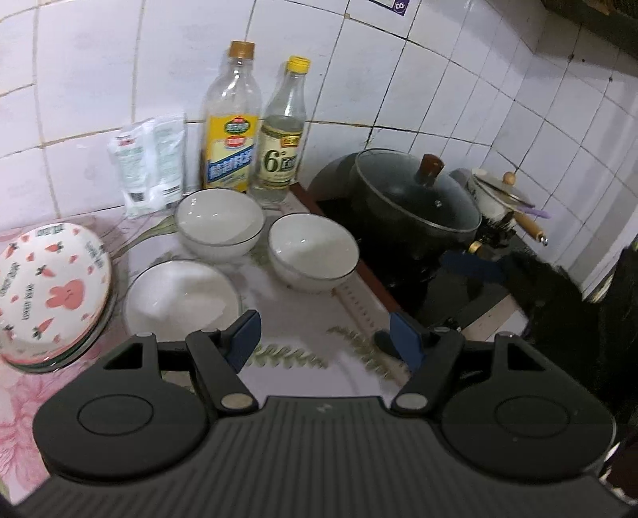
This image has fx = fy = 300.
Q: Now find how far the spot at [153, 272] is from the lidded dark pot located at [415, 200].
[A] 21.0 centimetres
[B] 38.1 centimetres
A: B
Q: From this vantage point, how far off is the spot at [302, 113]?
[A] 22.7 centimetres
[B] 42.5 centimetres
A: B
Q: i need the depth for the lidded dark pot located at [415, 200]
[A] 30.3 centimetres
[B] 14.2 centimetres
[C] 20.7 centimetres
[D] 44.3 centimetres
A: D
